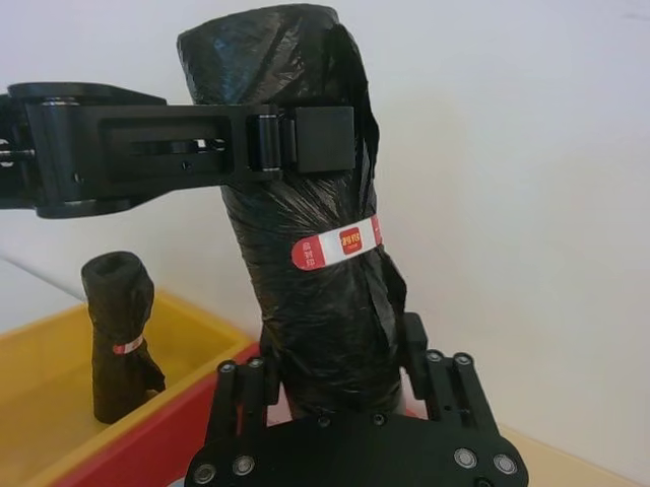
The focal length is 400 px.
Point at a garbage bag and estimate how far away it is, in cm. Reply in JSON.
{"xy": [330, 319], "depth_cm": 14.1}
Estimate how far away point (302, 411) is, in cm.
15.5
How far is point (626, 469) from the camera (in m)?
0.302
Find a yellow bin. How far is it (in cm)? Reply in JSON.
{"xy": [51, 431], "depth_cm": 35.6}
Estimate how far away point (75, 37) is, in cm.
43.2
